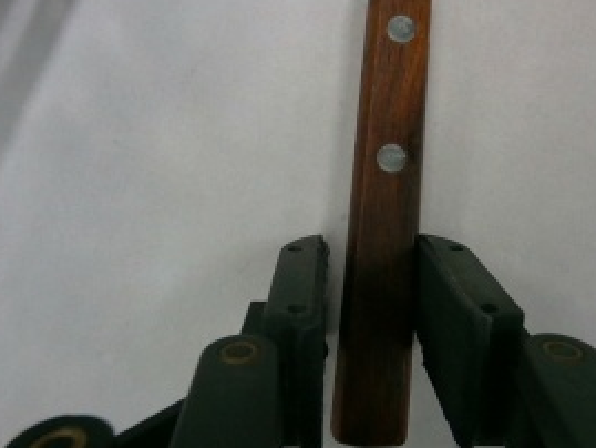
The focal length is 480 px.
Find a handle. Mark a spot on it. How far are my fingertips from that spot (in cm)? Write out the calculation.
Where the fingertips would meet: at (372, 274), depth: about 11.4 cm
Handle: at (384, 242), depth: about 9.0 cm
Forward = object depth - fingertip depth = 9.0 - 11.4 = -2.4 cm
Right of the fingertips: about 0.0 cm
Down from the fingertips: about -0.7 cm
Straight-line distance = sqrt(forward^2 + right^2 + down^2) = sqrt((-2.4)^2 + 0.0^2 + (-0.7)^2) = 2.5 cm
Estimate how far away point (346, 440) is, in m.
0.09
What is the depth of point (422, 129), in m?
0.09
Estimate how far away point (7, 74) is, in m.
0.11
